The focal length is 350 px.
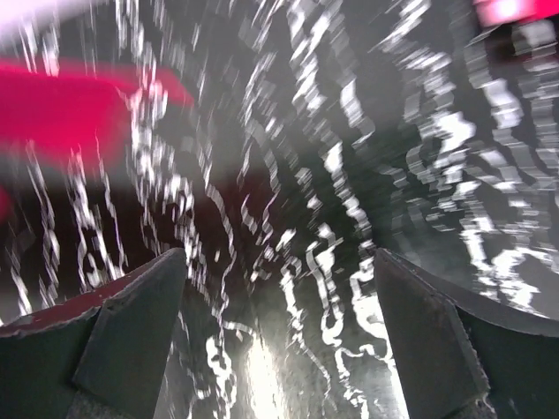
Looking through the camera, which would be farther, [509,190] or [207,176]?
[207,176]

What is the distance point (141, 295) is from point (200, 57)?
404 millimetres

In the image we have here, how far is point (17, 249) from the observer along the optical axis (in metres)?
0.458

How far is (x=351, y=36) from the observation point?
15.61 inches

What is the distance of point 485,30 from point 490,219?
0.202m

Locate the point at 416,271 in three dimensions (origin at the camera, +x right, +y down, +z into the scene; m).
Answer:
(0.046, 0.021, 0.115)

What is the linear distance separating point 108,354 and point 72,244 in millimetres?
416

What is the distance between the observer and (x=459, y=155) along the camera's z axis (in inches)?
13.73

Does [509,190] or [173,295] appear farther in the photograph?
[509,190]

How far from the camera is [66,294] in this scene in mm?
429

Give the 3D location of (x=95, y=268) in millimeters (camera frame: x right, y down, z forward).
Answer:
(-227, 73, 425)

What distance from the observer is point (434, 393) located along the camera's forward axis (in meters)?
0.092

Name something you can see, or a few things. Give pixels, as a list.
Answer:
- red t-shirt (67, 108)

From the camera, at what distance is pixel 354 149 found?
375 millimetres

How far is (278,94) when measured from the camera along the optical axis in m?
0.406

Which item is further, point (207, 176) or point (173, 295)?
point (207, 176)

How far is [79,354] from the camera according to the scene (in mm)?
73

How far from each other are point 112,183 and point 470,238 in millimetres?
417
